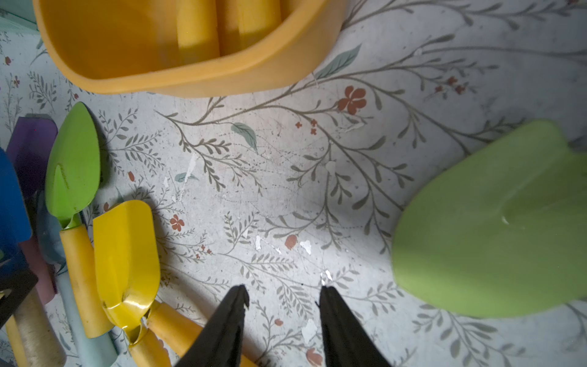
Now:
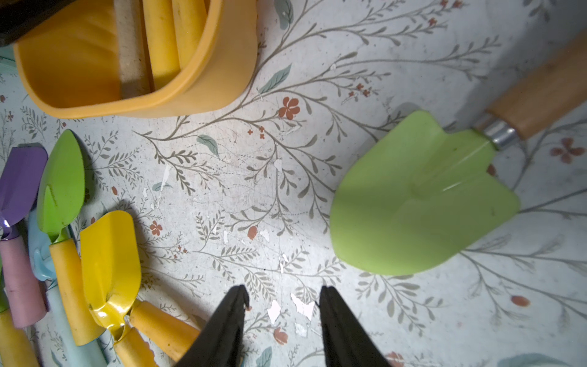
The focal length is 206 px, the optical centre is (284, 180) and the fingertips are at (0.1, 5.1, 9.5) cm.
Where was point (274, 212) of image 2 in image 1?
[320, 222]
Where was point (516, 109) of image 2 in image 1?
out of view
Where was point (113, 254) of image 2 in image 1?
[131, 249]
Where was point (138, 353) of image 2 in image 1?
[154, 357]
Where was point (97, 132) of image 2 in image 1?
[114, 108]
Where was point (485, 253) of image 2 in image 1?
out of view
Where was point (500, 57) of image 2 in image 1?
out of view
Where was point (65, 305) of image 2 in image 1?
[76, 295]
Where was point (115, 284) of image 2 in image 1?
[132, 283]
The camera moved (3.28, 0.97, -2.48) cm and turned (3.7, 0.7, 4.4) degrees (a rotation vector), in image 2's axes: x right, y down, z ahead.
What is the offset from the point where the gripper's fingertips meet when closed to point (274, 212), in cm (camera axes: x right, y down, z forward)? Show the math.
In image 1: (320, 222)
Lens distortion: small
Without the rotation = (320, 222) rotated by (-3.7, -0.7, -4.4) degrees = (322, 233)
Disparity in x = 322 - 274 = 48 px
Pixels from centre = 322 - 284 = 38 px
Depth = (focal length * move right - pixels from centre * move ahead) / disparity = (206 * 3.28 - 38 * (-2.48)) / 48 = (675.68 - (-94.24)) / 48 = 769.92 / 48 = 16.0 cm
Right of the camera ≈ -0.8 cm
Down from the camera ≈ 2.3 cm
From the fingertips = (right, down, depth) - fingertips = (-0.8, 2.3, 16.0) - (0.1, 5.1, 9.5) = (-0.9, -2.8, 6.5) cm
Between the fingers? no
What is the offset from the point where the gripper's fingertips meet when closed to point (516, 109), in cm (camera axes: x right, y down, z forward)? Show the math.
In image 1: out of view, so can't triangulate
Depth ≈ 9.8 cm
Right of the camera ≈ 11.1 cm
Down from the camera ≈ -3.1 cm
From the fingertips = (right, down, depth) - fingertips = (11.1, -3.1, 9.8) - (0.1, 5.1, 9.5) = (11.0, -8.2, 0.3) cm
Between the fingers? no
